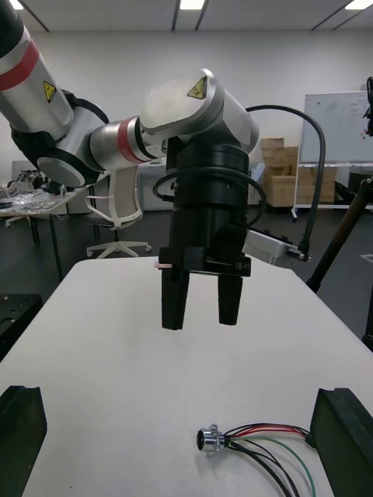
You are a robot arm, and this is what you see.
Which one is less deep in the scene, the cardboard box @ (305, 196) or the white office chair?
The white office chair sits closer.
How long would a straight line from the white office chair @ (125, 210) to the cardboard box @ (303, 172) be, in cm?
Somewhere around 311.9 cm.
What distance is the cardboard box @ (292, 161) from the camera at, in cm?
That's 504.8 cm.
